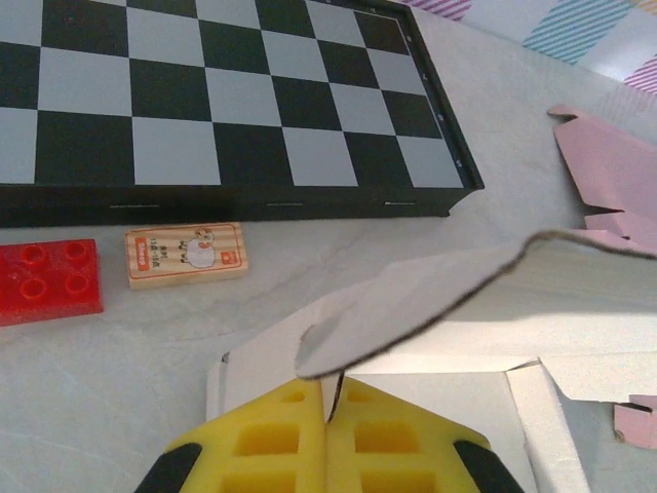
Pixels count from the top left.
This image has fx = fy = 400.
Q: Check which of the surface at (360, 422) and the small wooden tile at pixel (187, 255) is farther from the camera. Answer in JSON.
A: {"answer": "small wooden tile at pixel (187, 255)"}
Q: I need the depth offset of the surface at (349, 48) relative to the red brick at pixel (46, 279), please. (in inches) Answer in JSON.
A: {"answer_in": 4.4}
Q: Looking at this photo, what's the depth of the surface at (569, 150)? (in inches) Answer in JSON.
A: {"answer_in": 15.8}
